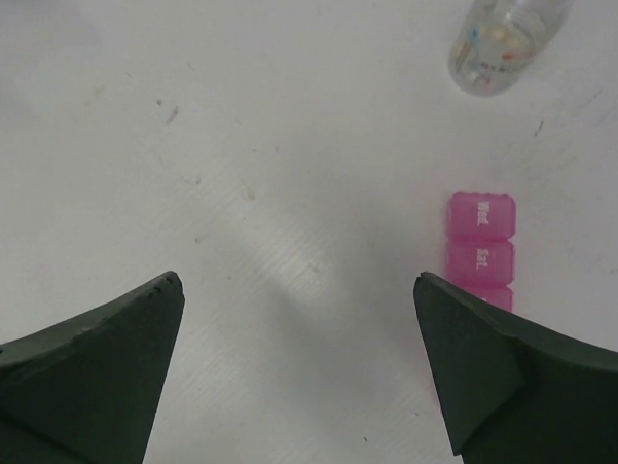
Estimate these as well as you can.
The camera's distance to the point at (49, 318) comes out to 29 cm.
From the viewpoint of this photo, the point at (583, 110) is 27 cm away.
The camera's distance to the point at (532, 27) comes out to 22 cm.
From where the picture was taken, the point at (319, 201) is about 28 cm away.
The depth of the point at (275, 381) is 27 cm.
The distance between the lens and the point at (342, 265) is 28 cm.
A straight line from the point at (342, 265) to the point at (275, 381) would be 9 cm long.
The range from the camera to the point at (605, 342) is 25 cm.
